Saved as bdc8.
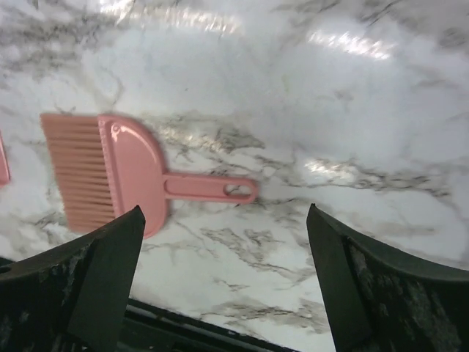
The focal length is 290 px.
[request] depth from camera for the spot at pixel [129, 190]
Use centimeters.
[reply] 26.6
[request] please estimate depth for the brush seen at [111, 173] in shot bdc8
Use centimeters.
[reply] 26.3
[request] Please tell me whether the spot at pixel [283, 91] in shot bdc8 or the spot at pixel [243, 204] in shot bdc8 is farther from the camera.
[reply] spot at pixel [243, 204] in shot bdc8
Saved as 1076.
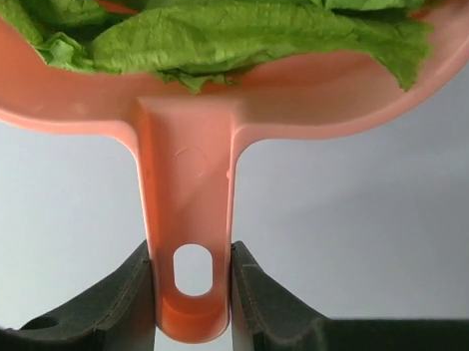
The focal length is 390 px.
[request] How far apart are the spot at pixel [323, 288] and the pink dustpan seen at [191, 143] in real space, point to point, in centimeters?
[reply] 16.5
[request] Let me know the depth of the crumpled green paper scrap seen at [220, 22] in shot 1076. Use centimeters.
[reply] 8.7
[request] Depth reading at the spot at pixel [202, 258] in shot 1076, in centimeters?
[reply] 23.0
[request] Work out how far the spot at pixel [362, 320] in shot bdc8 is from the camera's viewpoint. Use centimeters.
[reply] 8.9
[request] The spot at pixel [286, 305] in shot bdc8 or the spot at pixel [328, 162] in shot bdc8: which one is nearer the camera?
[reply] spot at pixel [328, 162] in shot bdc8
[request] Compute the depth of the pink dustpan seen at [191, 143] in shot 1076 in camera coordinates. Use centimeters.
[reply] 10.5
